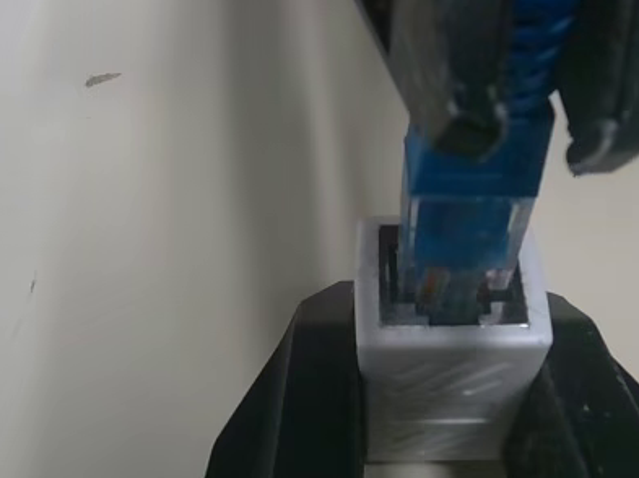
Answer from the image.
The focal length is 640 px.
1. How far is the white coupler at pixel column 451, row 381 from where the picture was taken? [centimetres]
7.0 cm
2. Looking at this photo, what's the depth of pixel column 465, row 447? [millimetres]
82 mm
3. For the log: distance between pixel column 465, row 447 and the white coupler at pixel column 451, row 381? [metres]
0.017 m
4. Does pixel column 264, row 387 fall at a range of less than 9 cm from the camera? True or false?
true
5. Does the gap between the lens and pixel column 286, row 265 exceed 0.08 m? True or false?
true
